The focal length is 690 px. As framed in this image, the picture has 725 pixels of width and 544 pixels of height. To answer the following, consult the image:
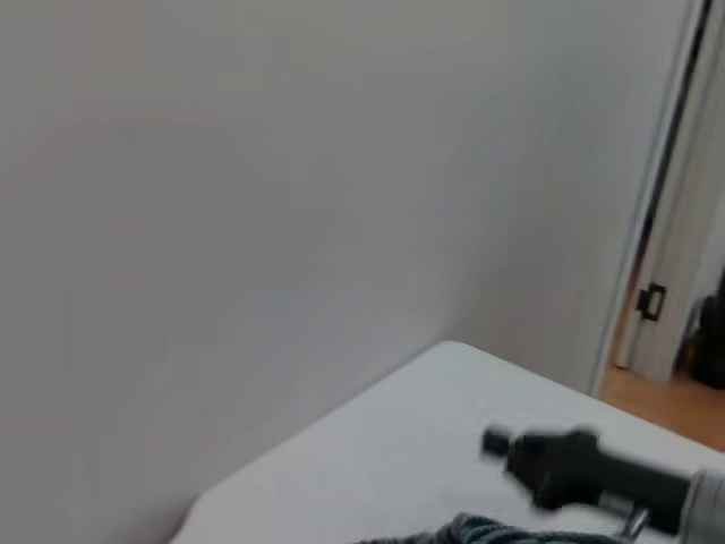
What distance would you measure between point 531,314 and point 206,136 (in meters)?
0.68

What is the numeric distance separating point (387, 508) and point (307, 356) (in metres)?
0.14

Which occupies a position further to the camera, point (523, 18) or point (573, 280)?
point (573, 280)

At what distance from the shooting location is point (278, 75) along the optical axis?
47.0 cm

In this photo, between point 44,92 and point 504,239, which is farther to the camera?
point 504,239

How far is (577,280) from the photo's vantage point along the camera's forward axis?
3.663 ft

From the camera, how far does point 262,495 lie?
56.5cm

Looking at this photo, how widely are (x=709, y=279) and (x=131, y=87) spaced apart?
6.526 feet

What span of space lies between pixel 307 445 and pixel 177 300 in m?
0.23

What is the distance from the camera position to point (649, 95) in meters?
1.09

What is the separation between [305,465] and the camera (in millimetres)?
602

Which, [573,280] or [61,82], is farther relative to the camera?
[573,280]

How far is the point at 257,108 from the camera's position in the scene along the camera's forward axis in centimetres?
46.4

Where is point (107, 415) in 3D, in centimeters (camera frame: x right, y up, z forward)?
(-15.8, -9.0, 44.5)

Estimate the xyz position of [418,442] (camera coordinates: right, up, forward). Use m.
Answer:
(0.059, -0.155, 0.642)

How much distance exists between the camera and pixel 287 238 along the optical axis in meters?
0.53

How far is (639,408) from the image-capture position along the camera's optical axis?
6.450ft

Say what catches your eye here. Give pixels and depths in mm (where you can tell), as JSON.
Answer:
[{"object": "plain wall", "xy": [284, 204], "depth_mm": 517}, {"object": "wooden floor", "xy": [668, 397], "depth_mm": 2030}, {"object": "denim", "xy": [487, 530]}]
